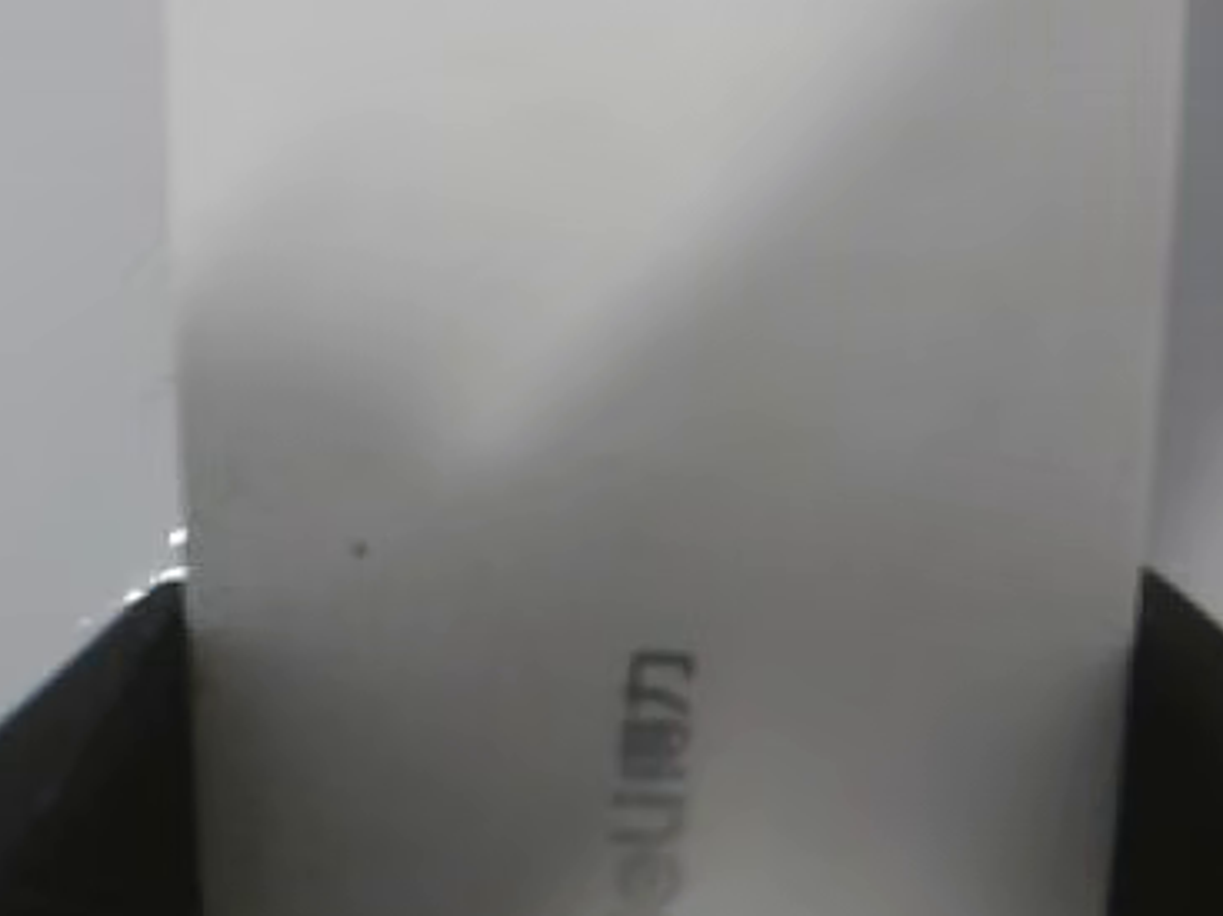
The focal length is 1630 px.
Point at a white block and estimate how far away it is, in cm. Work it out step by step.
Pixel: (664, 434)
Edge pixels: (184, 467), (1148, 467)
Apparent size = 1148 - 184 = 964 px
Physical size ~ 6.1 cm
Depth = focal length * physical size / apparent size = 1630 * 6.1 / 964 = 10.3 cm
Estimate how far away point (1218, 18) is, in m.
0.171
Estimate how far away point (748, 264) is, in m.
0.102
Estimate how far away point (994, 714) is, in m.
0.105
